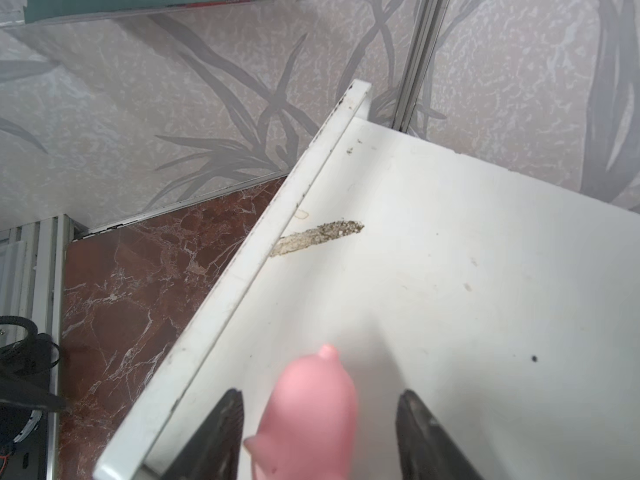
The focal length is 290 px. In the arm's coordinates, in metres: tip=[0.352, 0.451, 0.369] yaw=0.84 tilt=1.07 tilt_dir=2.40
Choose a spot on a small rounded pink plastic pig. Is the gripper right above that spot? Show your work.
Small rounded pink plastic pig: at (299, 448)
Going straight down, the gripper lands at: (312, 402)
Gap right in the picture ≈ -0.004 m
Gap up in the picture ≈ -0.012 m
Picture right, in the arm's axes = (cos(yaw), sin(yaw)) = (cos(0.84), sin(0.84)) = (0.667, 0.745)
Picture up, in the arm's axes = (-sin(yaw), cos(yaw)) = (-0.745, 0.667)
Move = gap right * picture right + gap up * picture up = -0.004 * (0.667, 0.745) + (-0.012) * (-0.745, 0.667) = (0.006, -0.011) m
Target = tip + move = (0.352, 0.451) + (0.006, -0.011) = (0.358, 0.440) m
Length of the move = sqrt(0.006^2 + (-0.011)^2) = 0.013 m
Lined up (within 0.02 m)? 0.013 < 0.02, so yes
